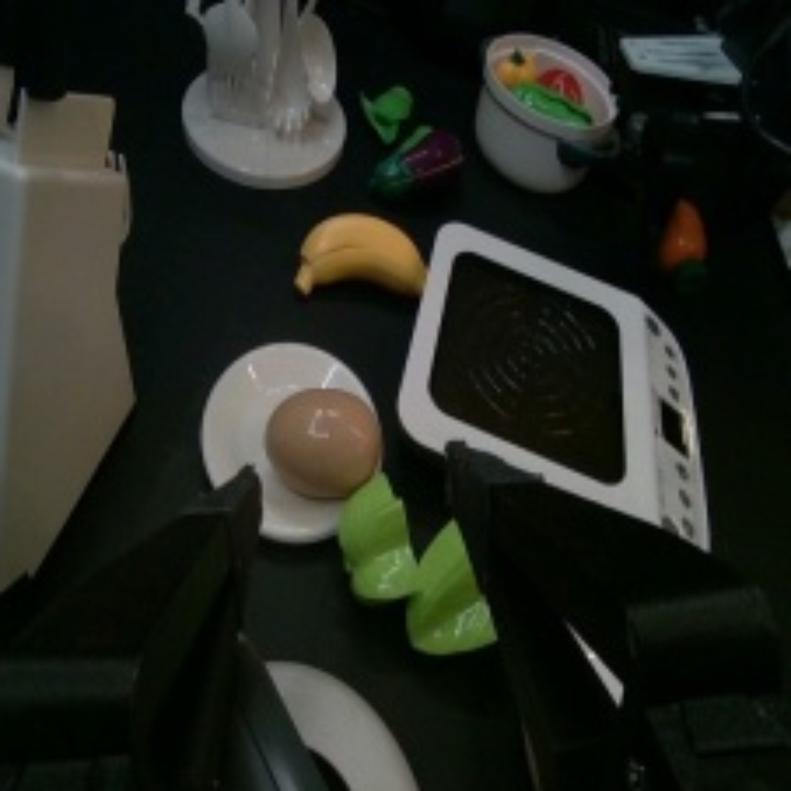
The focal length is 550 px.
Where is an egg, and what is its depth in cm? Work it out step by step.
Position in the image: (323, 442)
Opposite edges: (267, 446), (379, 446)
Span in the image = 379 − 267 = 112 px
Real span ≈ 5.2 cm
Distance = focal length × real span ÷ span in the image = 550 × 5.2 ÷ 112 = 25.5 cm
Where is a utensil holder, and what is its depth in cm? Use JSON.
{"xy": [260, 82], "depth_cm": 37.5}
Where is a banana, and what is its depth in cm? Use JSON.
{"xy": [362, 257], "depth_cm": 33.0}
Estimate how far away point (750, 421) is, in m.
0.329
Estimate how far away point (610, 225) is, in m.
0.402
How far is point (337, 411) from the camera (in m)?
0.254
